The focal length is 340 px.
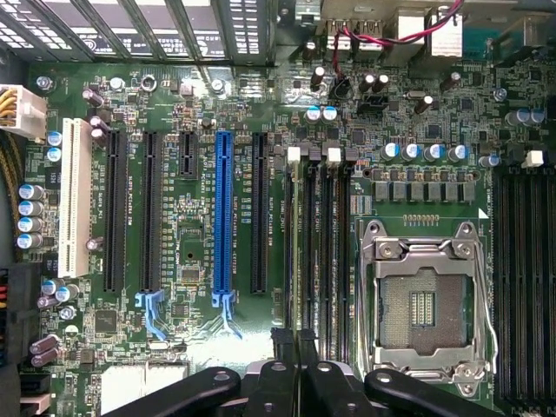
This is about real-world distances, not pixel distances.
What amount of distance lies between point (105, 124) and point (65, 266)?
82 millimetres

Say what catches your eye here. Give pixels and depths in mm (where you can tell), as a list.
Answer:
- ram (294, 252)
- processor socket (423, 304): 198 mm

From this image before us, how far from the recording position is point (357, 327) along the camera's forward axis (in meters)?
0.197

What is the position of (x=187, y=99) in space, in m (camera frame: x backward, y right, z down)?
(-0.200, -0.053, -0.066)

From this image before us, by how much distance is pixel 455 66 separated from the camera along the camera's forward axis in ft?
0.676

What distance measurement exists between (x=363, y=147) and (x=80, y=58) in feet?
0.564

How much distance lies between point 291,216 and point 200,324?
8.1 centimetres

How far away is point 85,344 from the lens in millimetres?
192

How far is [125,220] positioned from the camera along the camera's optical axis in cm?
19.5

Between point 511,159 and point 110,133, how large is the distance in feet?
0.739

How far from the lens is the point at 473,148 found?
0.204m

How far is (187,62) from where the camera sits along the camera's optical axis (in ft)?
0.652

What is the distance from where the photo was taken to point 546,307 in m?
0.201

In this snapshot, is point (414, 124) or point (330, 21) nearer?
point (330, 21)

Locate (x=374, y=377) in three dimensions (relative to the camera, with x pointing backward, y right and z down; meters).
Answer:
(-0.097, 0.028, 0.047)

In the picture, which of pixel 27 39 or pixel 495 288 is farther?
pixel 495 288

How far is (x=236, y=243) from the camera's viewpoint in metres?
0.197
